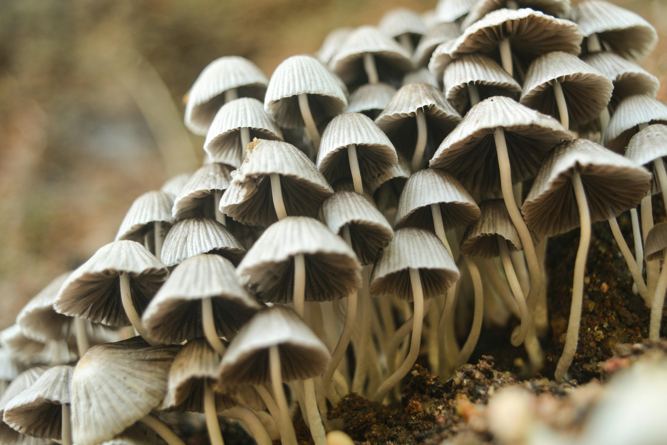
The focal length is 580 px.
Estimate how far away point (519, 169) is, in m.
0.074
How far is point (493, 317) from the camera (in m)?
0.081
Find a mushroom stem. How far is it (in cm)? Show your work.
Position in the image: (577, 280)
Endpoints: (561, 380), (578, 172)
Size in the image = √((578 − 561)² + (380 − 172)²) = 209 px
Real size ≈ 2.4 cm
Distance = focal length × real size ÷ size in the image = 580 × 2.4 ÷ 209 = 6.7 cm
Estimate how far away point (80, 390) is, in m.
0.058
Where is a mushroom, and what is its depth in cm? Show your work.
Position in the image: (590, 201)
Endpoints: (554, 377), (590, 141)
Size in the image = √((590 − 554)² + (377 − 141)²) = 239 px
Real size ≈ 2.7 cm
Distance = focal length × real size ÷ size in the image = 580 × 2.7 ÷ 239 = 6.6 cm
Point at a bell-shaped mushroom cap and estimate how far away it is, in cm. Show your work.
Position in the image: (482, 147)
Endpoints: (430, 166), (558, 123)
Size in the image = √((558 − 430)² + (166 − 123)²) = 135 px
Real size ≈ 1.6 cm
Distance = focal length × real size ÷ size in the image = 580 × 1.6 ÷ 135 = 6.9 cm
